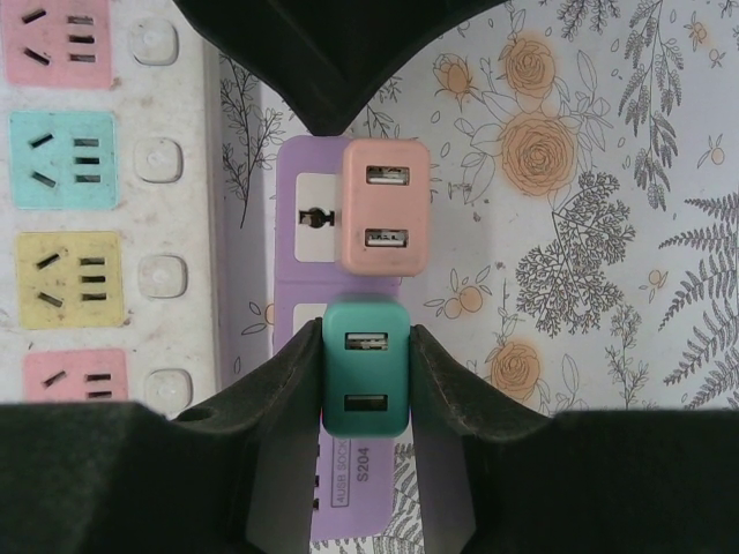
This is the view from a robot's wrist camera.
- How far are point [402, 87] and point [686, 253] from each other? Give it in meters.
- 0.173 meters
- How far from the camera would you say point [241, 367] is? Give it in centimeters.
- 20.0 centimeters
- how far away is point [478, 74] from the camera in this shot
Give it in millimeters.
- 214 millimeters
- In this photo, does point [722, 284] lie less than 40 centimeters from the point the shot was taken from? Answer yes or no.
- Yes
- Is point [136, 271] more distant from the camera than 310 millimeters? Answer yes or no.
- No
